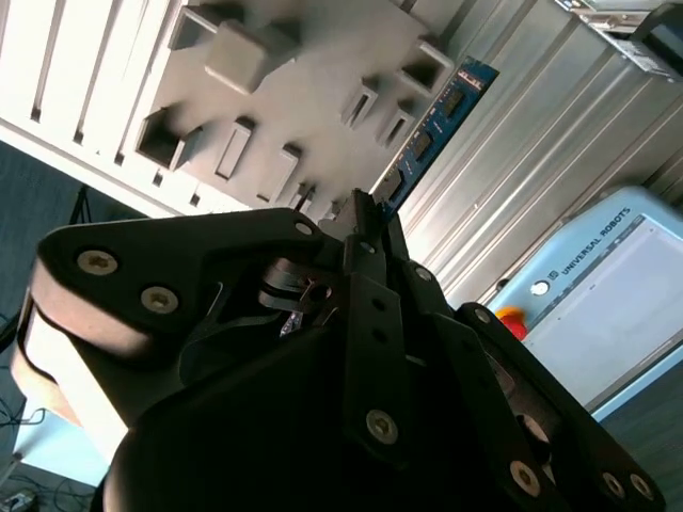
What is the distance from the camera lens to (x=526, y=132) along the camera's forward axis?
37.4cm

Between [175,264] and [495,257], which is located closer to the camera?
[175,264]

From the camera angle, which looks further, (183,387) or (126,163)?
(126,163)

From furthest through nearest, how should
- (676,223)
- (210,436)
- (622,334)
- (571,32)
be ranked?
(622,334), (676,223), (571,32), (210,436)

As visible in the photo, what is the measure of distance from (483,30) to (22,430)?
220.7 centimetres

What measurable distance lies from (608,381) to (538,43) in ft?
1.26

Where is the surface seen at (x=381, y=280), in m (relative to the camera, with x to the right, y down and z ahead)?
(0.011, 0.007, 0.115)

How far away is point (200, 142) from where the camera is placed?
384mm

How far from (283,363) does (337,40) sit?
0.32 m

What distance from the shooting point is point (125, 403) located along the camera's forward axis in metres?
0.07

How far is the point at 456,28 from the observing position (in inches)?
13.17

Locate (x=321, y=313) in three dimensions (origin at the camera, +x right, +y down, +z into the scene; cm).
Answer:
(-0.5, 1.5, 10.8)

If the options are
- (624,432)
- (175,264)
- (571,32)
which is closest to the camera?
(175,264)

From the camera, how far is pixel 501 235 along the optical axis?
42.6 centimetres

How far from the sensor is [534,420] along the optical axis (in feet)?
0.33

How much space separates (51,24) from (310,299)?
0.39 meters

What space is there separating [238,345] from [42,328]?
0.131 ft

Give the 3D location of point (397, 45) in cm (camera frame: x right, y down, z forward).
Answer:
(4.6, -16.6, 33.8)

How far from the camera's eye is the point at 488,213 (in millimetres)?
415

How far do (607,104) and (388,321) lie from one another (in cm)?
37.1

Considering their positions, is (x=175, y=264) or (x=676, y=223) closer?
(x=175, y=264)

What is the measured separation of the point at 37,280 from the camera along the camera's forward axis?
0.07 meters

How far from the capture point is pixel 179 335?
7.3cm
